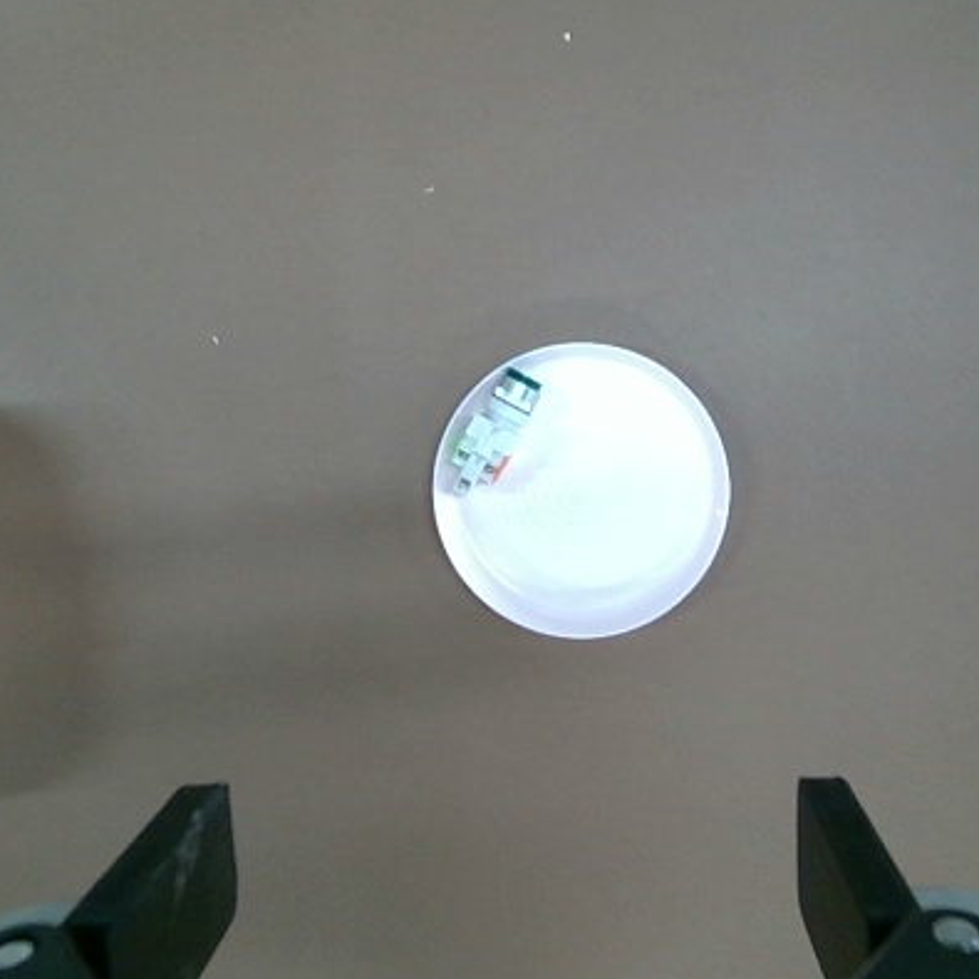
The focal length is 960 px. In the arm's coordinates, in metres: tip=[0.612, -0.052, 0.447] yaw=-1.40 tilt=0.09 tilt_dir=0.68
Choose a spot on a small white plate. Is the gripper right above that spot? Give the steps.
Small white plate: pixel (603, 521)
Spot straight below the gripper: (585, 515)
Gap right in the picture ≈ 0.011 m
Gap up in the picture ≈ -0.004 m
Picture right, in the arm's axes = (cos(yaw), sin(yaw)) = (cos(-1.40), sin(-1.40)) = (0.170, -0.985)
Picture up, in the arm's axes = (-sin(yaw), cos(yaw)) = (0.985, 0.170)
Move = gap right × picture right + gap up × picture up = 0.011 × (0.170, -0.985) + (-0.004) × (0.985, 0.170) = (-0.002, -0.012) m
Target = tip + move = (0.612, -0.052) + (-0.002, -0.012) = (0.610, -0.064) m
Length of the move = √((-0.002)² + (-0.012)²) = 0.012 m
Lined up (within 0.02 m)? 0.012 < 0.02, so yes
